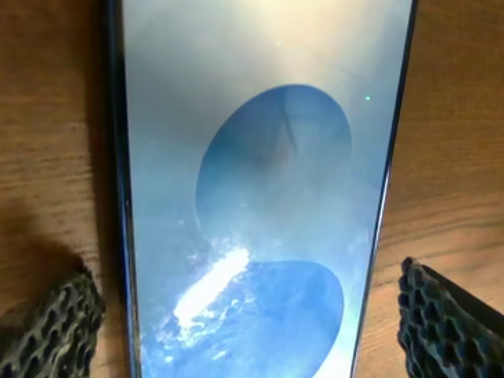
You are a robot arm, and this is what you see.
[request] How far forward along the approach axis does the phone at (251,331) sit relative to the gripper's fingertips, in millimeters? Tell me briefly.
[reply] About 12 millimeters along the axis.
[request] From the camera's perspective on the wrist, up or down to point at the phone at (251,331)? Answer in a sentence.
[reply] The gripper should go down.
